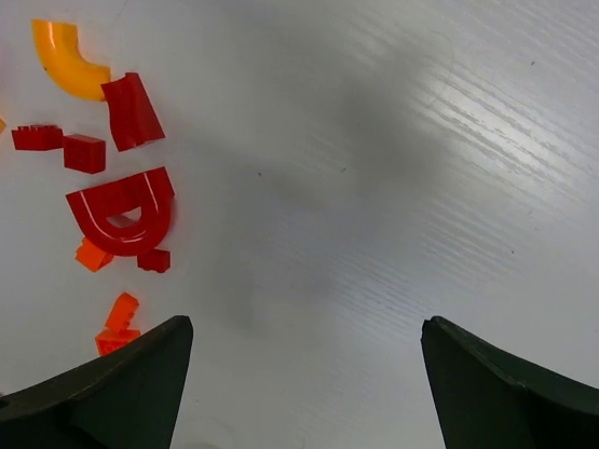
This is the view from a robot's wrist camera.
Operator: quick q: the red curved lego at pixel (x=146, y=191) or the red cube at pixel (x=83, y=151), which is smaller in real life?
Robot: red cube
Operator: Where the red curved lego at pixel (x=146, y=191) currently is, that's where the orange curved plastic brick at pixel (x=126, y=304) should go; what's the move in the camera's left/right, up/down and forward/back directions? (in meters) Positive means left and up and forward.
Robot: (-0.024, 0.060, -0.033)
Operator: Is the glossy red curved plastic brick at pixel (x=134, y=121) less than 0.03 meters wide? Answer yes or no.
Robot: yes
